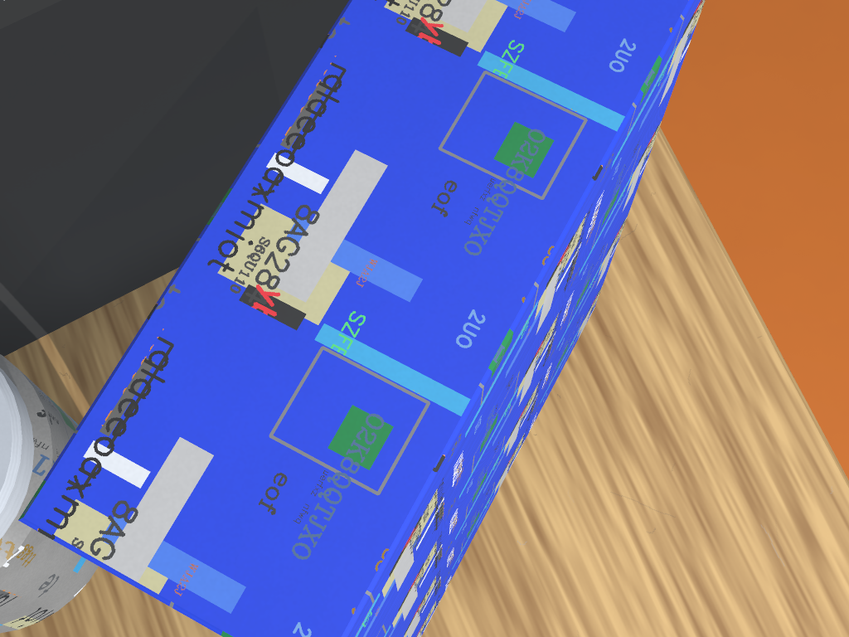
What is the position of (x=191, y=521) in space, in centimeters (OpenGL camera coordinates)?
(-3.8, -3.3, -21.6)

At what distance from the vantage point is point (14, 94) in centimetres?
32.7

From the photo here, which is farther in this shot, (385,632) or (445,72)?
(385,632)

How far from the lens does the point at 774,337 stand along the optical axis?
3.596ft

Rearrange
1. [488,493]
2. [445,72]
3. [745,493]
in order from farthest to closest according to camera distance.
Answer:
[745,493] > [488,493] > [445,72]

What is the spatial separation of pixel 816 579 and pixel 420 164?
0.848ft

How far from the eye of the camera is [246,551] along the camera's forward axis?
214 millimetres

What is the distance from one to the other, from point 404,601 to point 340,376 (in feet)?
0.270

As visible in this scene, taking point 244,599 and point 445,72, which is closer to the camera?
point 244,599

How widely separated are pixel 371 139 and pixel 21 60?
0.121 m

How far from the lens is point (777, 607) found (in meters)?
0.427

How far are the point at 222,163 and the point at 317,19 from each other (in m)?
0.067

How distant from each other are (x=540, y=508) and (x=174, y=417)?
23.5 centimetres

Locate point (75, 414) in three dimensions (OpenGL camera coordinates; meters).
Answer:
(-0.118, -0.033, -0.449)

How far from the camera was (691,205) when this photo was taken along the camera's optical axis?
471 mm

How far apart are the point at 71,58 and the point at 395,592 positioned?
159 mm

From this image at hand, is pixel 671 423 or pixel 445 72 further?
pixel 671 423

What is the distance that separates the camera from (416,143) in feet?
0.778

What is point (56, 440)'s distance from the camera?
1.212ft

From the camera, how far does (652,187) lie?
0.474 metres

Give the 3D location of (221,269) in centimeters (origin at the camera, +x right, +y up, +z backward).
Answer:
(-3.5, 0.9, -23.0)

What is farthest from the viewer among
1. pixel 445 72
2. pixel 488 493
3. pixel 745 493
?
pixel 745 493

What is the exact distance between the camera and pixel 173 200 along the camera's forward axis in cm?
41.9
